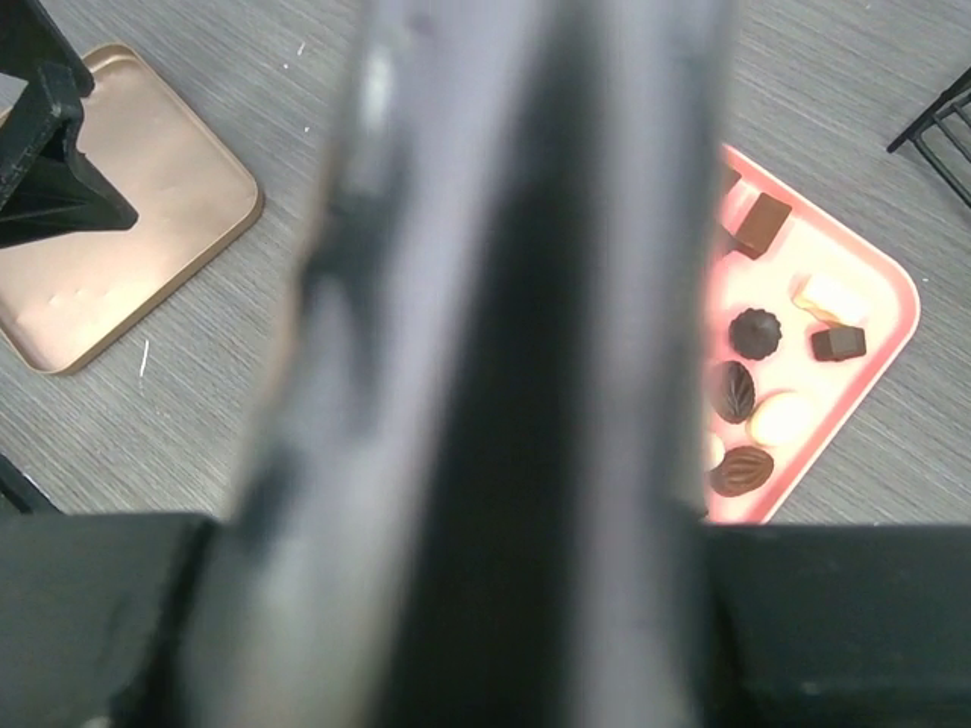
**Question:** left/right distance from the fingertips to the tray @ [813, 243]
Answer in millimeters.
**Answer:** 202 to the right

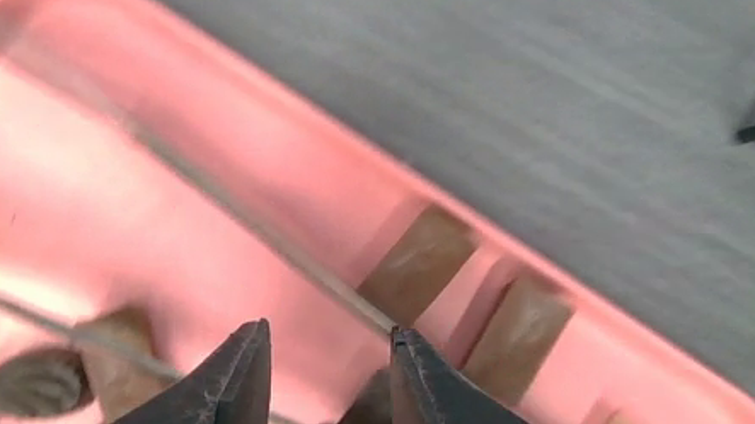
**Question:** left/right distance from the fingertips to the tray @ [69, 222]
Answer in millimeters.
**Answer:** 89 to the left

